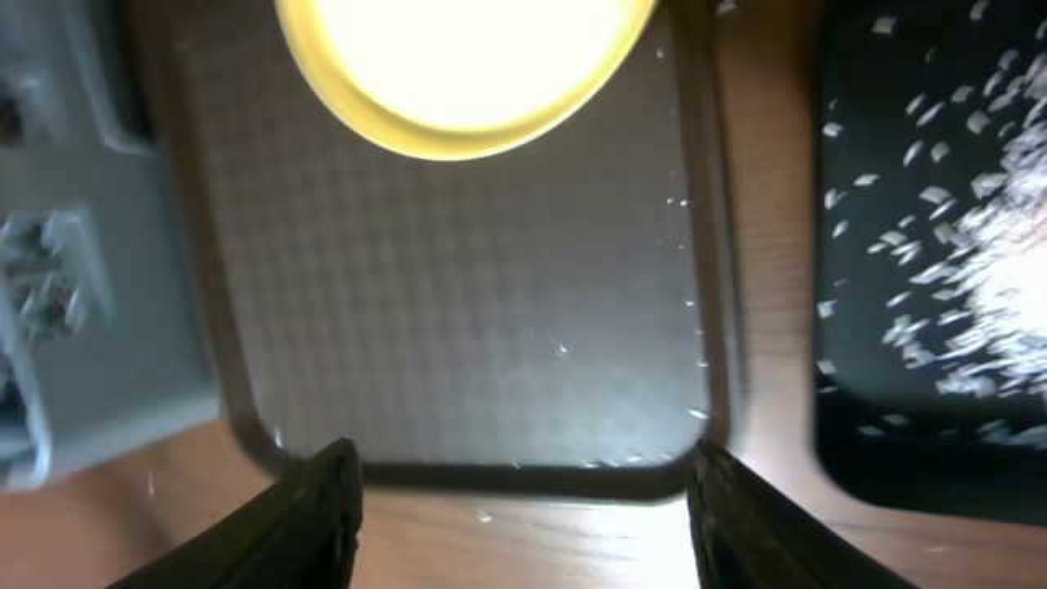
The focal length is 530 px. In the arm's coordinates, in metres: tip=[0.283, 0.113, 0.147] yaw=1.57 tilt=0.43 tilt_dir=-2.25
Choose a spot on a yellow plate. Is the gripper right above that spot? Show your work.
Yellow plate: at (452, 76)
Where the gripper would land: (636, 315)
Offset right in the image ≈ -0.089 m
Offset up in the image ≈ 0.108 m
Image right, in the arm's axes = (cos(yaw), sin(yaw)) = (cos(1.57), sin(1.57)) = (0.001, 1.000)
Image up, in the arm's axes = (-sin(yaw), cos(yaw)) = (-1.000, 0.001)
Move = offset right × image right + offset up × image up = -0.089 × (0.001, 1.000) + 0.108 × (-1.000, 0.001) = (-0.108, -0.089) m
New position = tip + move = (0.283, 0.113) + (-0.108, -0.089) = (0.175, 0.024) m
Distance to move = √((-0.108)² + (-0.089)²) = 0.140 m
Lined up (within 0.02 m)? 0.140 ≥ 0.02, so no
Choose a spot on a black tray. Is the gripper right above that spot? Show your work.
Black tray: at (925, 460)
Where the gripper would land: (636, 315)
Offset right in the image ≈ 0.116 m
Offset up in the image ≈ -0.049 m
Image right, in the arm's axes = (cos(yaw), sin(yaw)) = (cos(1.57), sin(1.57)) = (0.001, 1.000)
Image up, in the arm's axes = (-sin(yaw), cos(yaw)) = (-1.000, 0.001)
Move = offset right × image right + offset up × image up = 0.116 × (0.001, 1.000) + (-0.049) × (-1.000, 0.001) = (0.049, 0.116) m
New position = tip + move = (0.283, 0.113) + (0.049, 0.116) = (0.332, 0.229) m
Distance to move = √(0.049² + 0.116²) = 0.126 m
Lined up (within 0.02 m)? 0.126 ≥ 0.02, so no
